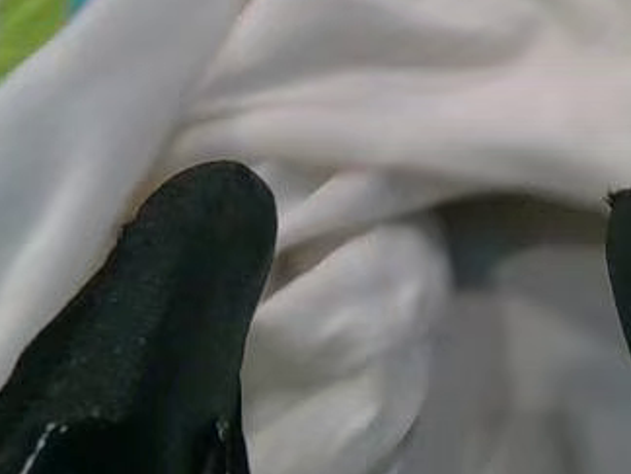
closer one (the spot at pixel column 222, row 229, the spot at pixel column 413, row 127) - The spot at pixel column 222, row 229.
closer one (the spot at pixel column 316, row 437, the spot at pixel column 178, row 246) - The spot at pixel column 178, row 246.
the spot at pixel column 507, row 361 depth from viewpoint - 5.4 inches.
estimated depth of the spot at pixel column 372, row 385 - 5.3 inches.
the spot at pixel column 316, row 242 observed depth - 5.5 inches.
estimated 3D distance, the spot at pixel column 507, row 361 to the spot at pixel column 222, row 229 - 2.7 inches.
